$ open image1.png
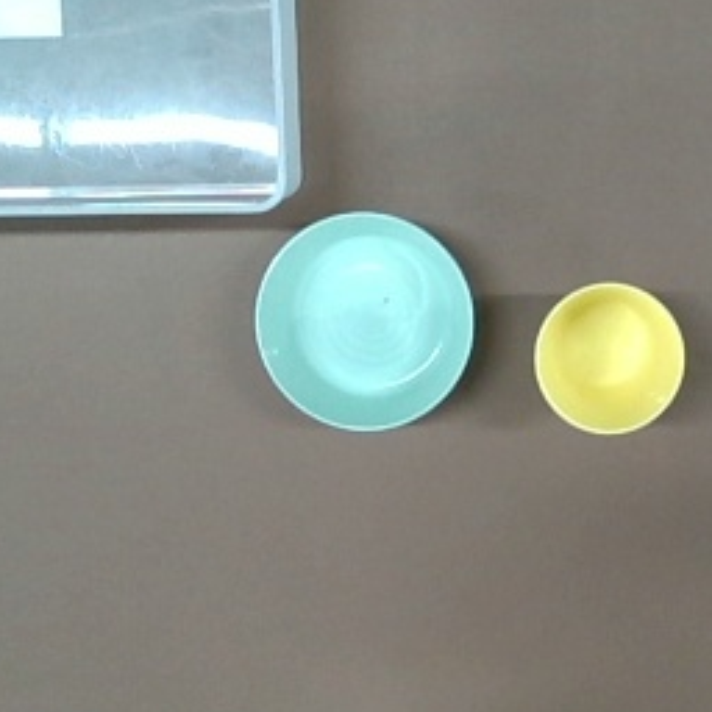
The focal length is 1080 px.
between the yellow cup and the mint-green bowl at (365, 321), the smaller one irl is the yellow cup.
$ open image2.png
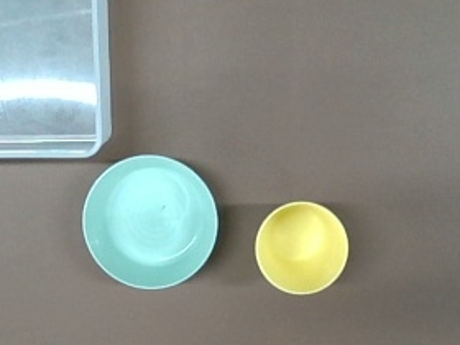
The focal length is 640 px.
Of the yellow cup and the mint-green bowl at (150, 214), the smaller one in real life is the yellow cup.
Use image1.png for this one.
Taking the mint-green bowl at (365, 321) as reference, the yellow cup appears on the right side in the photo.
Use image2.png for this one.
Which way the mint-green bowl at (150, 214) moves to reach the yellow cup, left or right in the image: right.
